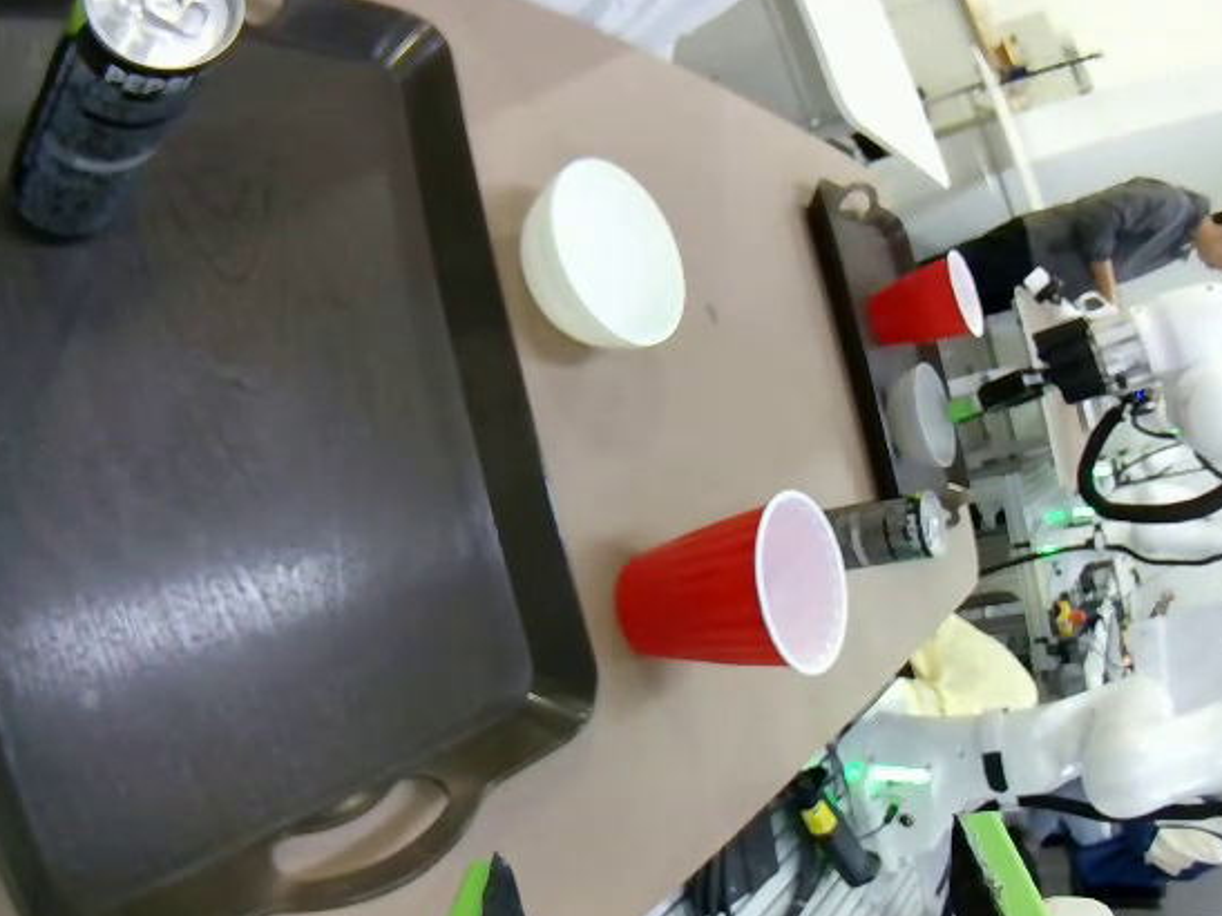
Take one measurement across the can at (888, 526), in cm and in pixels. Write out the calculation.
Real size ~ 4.7 cm
Edge pixels: (883, 501), (895, 562)
Size in pixels = sqrt((895 - 883)**2 + (562 - 501)**2) = 62 px
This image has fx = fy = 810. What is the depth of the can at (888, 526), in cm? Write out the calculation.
Distance from the camera = focal length * real size / size in pixels = 810 * 4.7 / 62 = 61.4 cm
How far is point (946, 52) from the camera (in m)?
3.814
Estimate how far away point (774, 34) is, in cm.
107.9
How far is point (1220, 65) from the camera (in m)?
3.146
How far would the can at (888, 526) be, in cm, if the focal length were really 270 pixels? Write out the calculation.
Distance from the camera = focal length * real size / size in pixels = 270 * 4.7 / 62 = 20.5 cm
